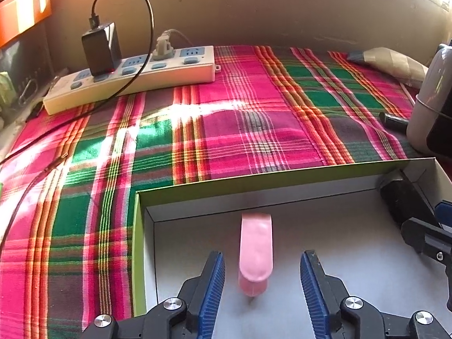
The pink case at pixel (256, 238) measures 0.7 inches across.
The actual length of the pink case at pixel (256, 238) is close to 1.9 inches.
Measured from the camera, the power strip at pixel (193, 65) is 9.9 inches away.
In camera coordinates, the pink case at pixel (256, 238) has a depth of 5.2 inches.
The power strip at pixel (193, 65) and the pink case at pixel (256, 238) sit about 9.1 inches from each other.
